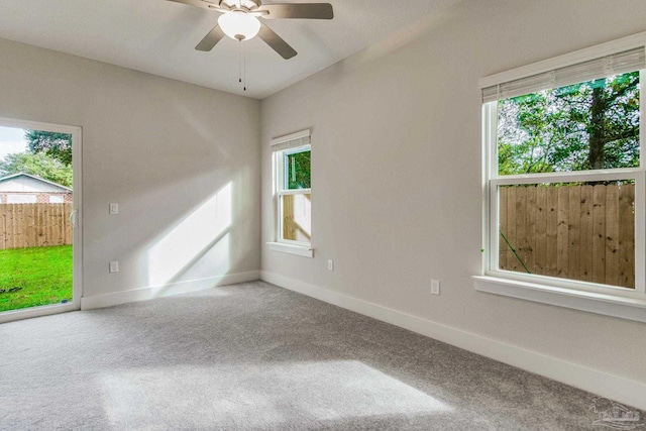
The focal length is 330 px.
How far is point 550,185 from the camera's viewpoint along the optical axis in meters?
2.22

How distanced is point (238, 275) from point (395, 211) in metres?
2.67

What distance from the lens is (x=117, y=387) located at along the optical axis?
6.61 feet

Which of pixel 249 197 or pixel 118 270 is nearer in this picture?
pixel 118 270

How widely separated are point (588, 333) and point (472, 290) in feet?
2.36

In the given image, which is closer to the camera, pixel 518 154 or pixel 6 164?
pixel 518 154

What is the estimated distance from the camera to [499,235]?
244cm

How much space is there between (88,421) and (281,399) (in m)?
0.99

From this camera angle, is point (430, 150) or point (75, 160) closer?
point (430, 150)

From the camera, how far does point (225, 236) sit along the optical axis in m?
4.61

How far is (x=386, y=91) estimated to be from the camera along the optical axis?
10.2ft

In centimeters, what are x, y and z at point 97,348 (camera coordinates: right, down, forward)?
(-177, 105, 256)

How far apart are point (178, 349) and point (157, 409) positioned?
0.78 metres

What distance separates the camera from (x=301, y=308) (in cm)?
356

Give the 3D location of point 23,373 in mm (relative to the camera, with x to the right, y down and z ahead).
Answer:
(-2004, 1061, 2188)

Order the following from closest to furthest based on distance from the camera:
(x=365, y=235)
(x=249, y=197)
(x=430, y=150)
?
(x=430, y=150) → (x=365, y=235) → (x=249, y=197)

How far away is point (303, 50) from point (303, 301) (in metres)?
2.73

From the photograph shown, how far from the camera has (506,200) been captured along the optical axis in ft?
7.91

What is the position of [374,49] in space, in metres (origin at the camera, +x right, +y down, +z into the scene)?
(0.51, -1.62, 3.21)

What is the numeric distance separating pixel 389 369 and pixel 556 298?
3.83ft

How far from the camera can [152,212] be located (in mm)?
3969

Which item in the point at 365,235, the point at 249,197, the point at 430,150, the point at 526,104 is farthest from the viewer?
the point at 249,197

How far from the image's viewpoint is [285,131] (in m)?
4.43
